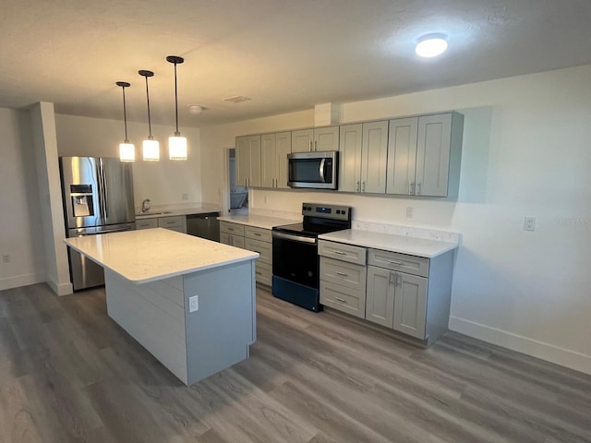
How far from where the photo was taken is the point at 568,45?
205cm

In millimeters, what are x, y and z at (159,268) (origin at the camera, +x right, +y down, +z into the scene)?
(-902, 309, 2209)

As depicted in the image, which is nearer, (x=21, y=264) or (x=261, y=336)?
(x=261, y=336)

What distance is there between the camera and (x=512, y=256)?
2.88 m

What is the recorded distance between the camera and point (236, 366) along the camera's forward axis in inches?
105

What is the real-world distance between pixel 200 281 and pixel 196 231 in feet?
10.4

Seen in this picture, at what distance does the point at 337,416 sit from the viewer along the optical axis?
2.12 m

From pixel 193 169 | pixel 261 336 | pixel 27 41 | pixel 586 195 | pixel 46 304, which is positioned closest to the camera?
pixel 27 41

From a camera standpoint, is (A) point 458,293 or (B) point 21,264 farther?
(B) point 21,264

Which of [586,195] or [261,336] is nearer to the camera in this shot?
[586,195]

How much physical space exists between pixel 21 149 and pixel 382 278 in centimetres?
473

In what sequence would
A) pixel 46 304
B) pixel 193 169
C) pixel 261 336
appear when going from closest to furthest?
pixel 261 336
pixel 46 304
pixel 193 169

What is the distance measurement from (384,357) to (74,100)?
4116 millimetres

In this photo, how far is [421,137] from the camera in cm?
302

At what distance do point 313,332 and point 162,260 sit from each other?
1.61 meters

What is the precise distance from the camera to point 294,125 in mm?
4422

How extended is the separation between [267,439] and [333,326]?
155 cm

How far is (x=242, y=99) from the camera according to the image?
11.8 feet

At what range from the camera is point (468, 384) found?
2.46 metres

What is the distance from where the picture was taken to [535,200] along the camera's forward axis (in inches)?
108

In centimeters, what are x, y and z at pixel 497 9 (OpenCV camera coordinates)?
(97, -102, 160)

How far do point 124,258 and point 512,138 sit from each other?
3258mm

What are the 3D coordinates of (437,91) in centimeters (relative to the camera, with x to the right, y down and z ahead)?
(134, -123, 316)
